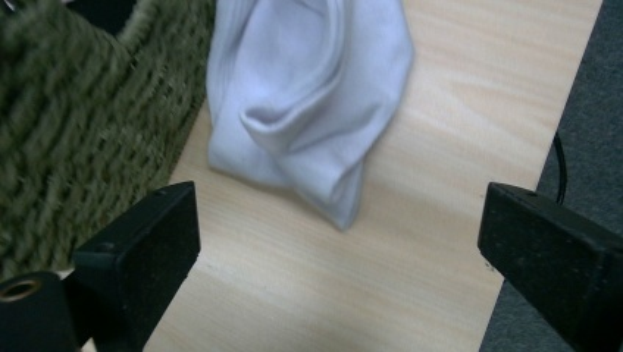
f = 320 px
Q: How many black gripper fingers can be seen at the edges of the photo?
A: Two
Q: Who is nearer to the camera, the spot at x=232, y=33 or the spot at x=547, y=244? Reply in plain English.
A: Of the spot at x=547, y=244 and the spot at x=232, y=33, the one nearer the lens is the spot at x=547, y=244.
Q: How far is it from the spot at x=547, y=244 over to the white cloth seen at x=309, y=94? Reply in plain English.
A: As the crow flies, the spot at x=547, y=244 to the white cloth seen at x=309, y=94 is 12.3 cm.
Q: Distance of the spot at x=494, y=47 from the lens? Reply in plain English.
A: The estimated depth of the spot at x=494, y=47 from the camera is 17.8 cm.
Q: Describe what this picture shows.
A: A robot gripper's black fingers frame a light wooden surface holding a crumpled pale cloth and a dark green woven item, with grey carpet and a black cable visible on the right.
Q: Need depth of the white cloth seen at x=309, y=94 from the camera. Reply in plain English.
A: Along the camera's viewing axis, the white cloth seen at x=309, y=94 is 16.5 cm out.
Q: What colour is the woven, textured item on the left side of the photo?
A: The woven item is dark green.
